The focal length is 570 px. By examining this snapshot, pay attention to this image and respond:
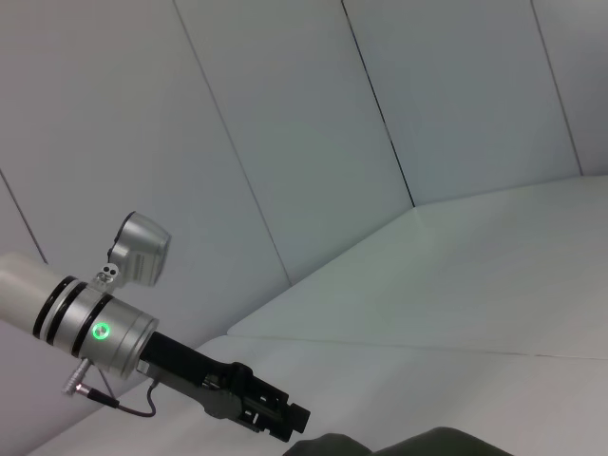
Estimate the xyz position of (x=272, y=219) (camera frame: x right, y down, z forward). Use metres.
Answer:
(-0.075, -0.020, 1.142)

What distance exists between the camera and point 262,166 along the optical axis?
1.138 m

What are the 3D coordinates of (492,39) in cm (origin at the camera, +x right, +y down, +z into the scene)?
(34.1, -35.6, 108.5)

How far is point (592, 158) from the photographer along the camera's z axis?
1.039 meters

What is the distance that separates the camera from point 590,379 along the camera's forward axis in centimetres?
47.4

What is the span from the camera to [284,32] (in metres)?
1.200

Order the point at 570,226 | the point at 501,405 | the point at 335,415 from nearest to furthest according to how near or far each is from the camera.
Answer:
1. the point at 501,405
2. the point at 335,415
3. the point at 570,226

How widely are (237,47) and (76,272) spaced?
0.528 metres

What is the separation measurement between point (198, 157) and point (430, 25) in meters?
0.540

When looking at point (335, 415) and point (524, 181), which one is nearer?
point (335, 415)

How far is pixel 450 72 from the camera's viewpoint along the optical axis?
1.175 m

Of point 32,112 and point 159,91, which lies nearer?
point 32,112

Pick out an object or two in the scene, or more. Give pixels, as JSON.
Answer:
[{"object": "shirt", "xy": [428, 444]}]

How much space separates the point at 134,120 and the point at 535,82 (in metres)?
0.717

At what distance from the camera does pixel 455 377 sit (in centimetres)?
55.6

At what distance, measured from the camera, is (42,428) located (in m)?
0.837

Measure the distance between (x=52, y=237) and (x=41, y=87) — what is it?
0.754 feet

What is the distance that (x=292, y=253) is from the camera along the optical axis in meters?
1.163
